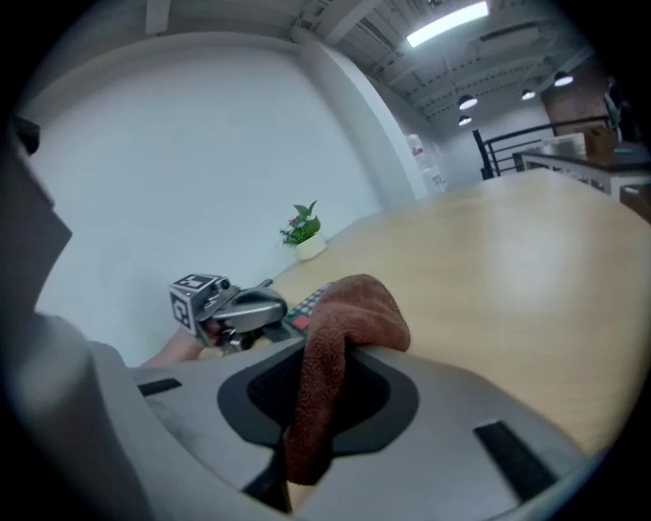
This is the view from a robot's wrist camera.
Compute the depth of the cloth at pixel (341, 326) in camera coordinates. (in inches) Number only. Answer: 3.6
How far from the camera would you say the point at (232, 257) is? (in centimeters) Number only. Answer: 57.4
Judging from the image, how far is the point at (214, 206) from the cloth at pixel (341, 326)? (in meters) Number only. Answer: 0.698
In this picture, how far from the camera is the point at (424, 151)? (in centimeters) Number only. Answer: 147.1
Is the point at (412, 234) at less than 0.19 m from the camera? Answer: No
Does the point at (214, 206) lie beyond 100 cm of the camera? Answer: No
